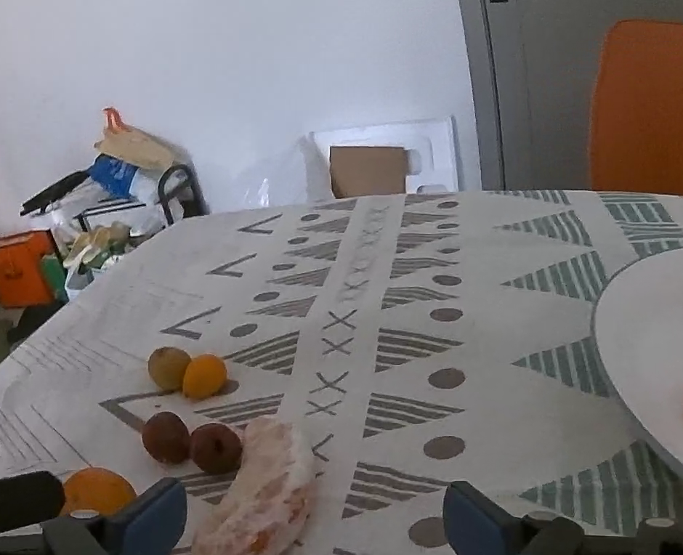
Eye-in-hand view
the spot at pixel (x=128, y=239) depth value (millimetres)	1840
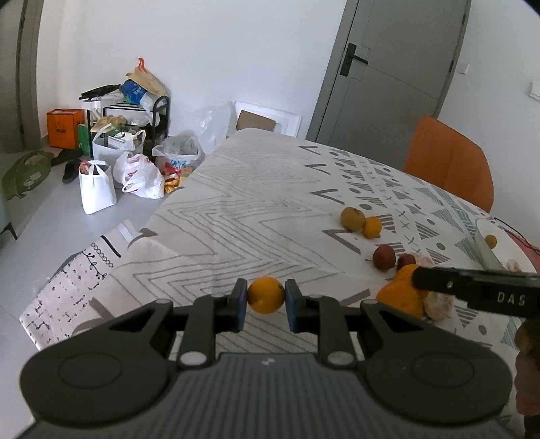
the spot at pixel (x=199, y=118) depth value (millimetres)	1483
